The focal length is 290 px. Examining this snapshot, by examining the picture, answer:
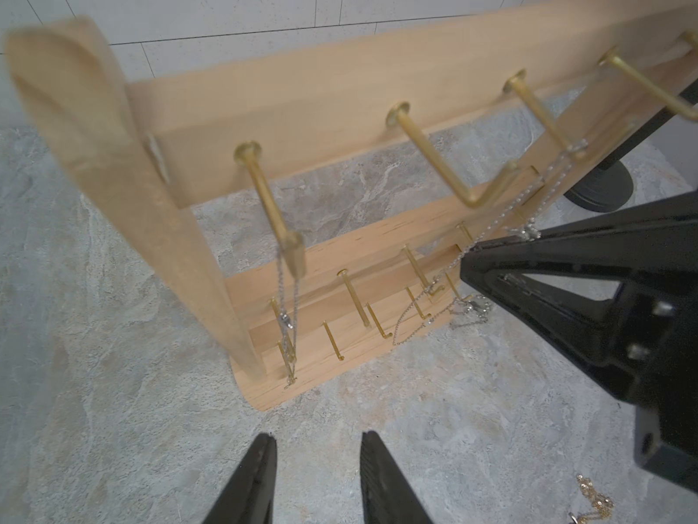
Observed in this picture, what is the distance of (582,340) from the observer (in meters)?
0.127

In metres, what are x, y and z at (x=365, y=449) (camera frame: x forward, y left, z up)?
(0.083, -0.004, -0.051)

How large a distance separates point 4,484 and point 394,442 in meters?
0.335

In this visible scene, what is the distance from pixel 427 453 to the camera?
0.918 feet

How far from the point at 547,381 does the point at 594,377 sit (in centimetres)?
24.9

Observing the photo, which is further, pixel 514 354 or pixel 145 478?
pixel 514 354

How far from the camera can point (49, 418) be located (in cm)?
22.8

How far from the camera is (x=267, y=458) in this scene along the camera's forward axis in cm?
8.0

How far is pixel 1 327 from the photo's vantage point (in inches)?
9.72

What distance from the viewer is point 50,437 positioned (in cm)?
22.2

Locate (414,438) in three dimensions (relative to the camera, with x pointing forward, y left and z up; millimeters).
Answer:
(283, -61, -159)

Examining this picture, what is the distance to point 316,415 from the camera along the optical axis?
27.3 cm

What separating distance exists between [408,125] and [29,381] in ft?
1.220

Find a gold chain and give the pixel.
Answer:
(591, 500)

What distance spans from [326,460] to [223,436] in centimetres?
9.6

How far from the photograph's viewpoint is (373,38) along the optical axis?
0.071 meters

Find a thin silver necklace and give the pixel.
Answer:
(514, 205)

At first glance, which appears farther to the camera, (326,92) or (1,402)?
(1,402)

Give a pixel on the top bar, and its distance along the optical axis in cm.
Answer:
(365,91), 6.7 cm

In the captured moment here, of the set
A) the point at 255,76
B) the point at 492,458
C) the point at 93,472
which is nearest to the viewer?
the point at 255,76
